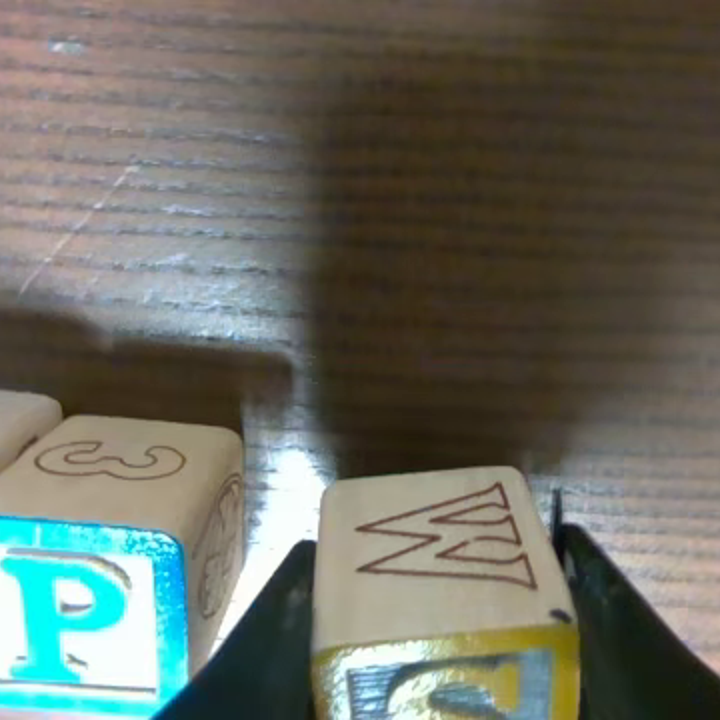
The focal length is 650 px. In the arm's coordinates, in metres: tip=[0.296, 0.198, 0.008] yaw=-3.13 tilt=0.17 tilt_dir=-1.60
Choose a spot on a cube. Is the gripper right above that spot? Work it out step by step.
Cube: at (97, 539)
Spot straight below the gripper: (423, 595)
Error right in the image ≈ -0.041 m
Error up in the image ≈ 0.015 m
Image right, in the arm's axes = (cos(yaw), sin(yaw)) = (cos(-3.13), sin(-3.13)) = (-1.000, -0.012)
Image up, in the arm's axes = (-sin(yaw), cos(yaw)) = (0.012, -1.000)
Move = error right × image right + error up × image up = -0.041 × (-1.000, -0.012) + 0.015 × (0.012, -1.000) = (0.041, -0.015) m
Goal = tip + move = (0.296, 0.198) + (0.041, -0.015) = (0.337, 0.183) m
Length of the move = √(0.041² + (-0.015)²) = 0.044 m
Lined up (within 0.02 m)? 0.044 ≥ 0.02, so no
